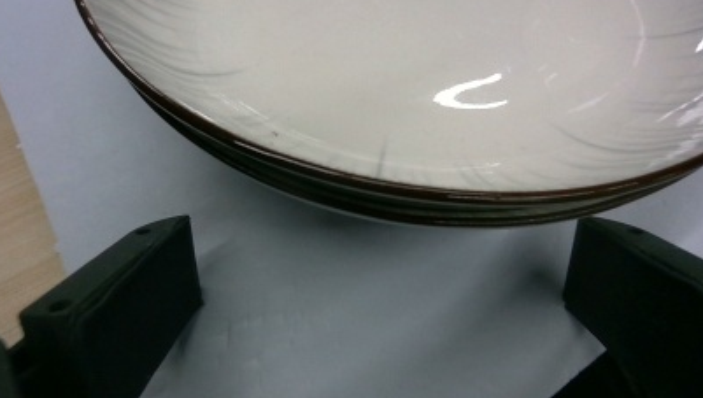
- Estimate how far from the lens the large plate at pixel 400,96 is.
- 10.4 cm
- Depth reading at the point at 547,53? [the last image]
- 11.3 cm
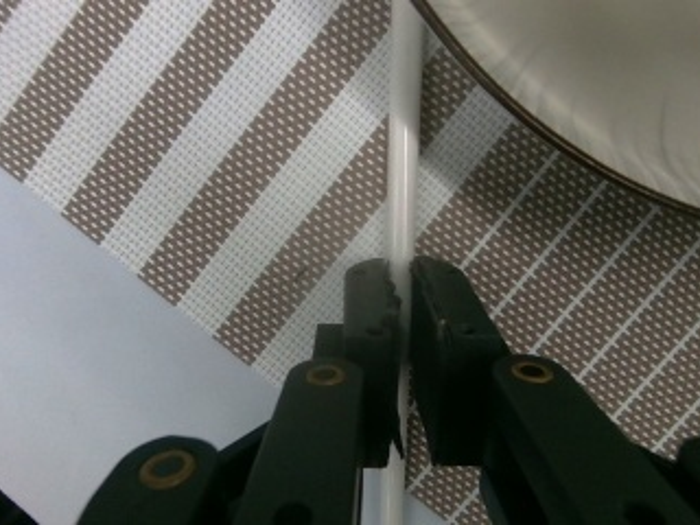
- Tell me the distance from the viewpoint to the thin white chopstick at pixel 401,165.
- 10.3 cm
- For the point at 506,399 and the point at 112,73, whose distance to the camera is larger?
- The point at 112,73
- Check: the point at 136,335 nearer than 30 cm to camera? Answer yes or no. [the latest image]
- Yes
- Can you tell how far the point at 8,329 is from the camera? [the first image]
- 10.6 cm
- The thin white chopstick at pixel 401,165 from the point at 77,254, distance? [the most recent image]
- 7.8 cm
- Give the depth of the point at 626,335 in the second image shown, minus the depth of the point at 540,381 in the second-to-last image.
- 2.1 cm
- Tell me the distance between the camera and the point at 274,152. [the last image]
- 10.7 cm
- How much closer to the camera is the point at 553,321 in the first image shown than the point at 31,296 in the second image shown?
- 2.1 cm
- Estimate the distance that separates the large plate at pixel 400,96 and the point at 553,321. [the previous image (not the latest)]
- 6.9 cm
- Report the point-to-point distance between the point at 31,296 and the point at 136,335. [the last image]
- 2.7 cm
